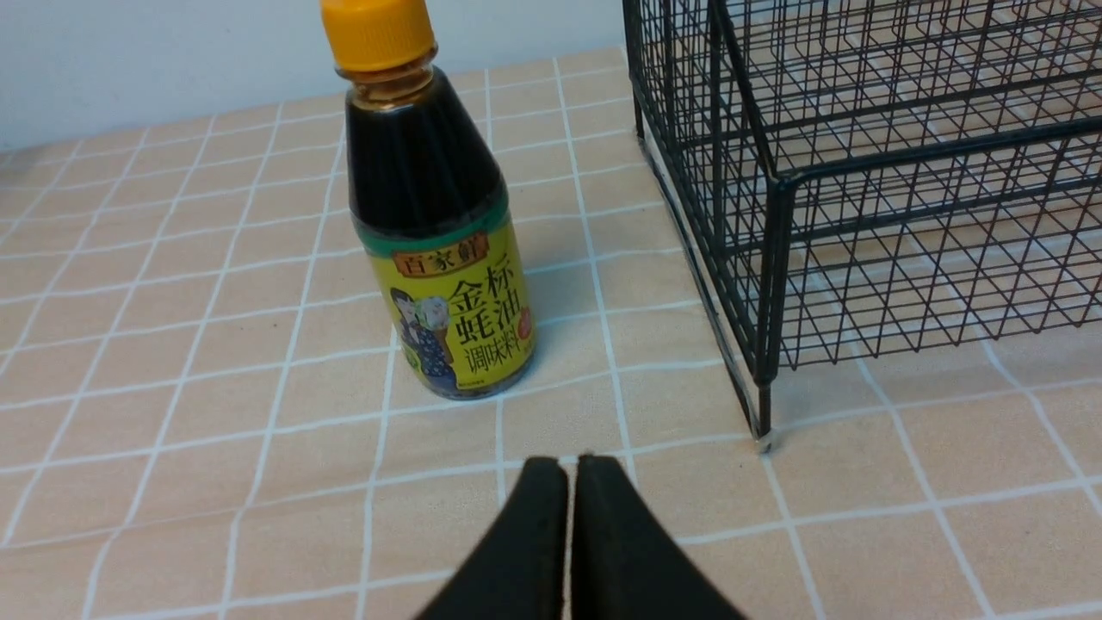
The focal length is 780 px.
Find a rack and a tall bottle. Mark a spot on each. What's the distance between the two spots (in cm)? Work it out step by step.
Rack: pixel (870, 130), depth: about 42.8 cm
Tall bottle: pixel (426, 182), depth: about 24.8 cm
Gap in the image plane: about 22.2 cm
Depth gap = 42.8 - 24.8 = 18.0 cm
Total distance = sqrt(gap in the image plane^2 + depth gap^2) = sqrt(22.2^2 + 18.0^2) = 28.6 cm
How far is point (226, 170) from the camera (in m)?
0.497
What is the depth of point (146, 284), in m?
0.413
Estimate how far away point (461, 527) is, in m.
0.275
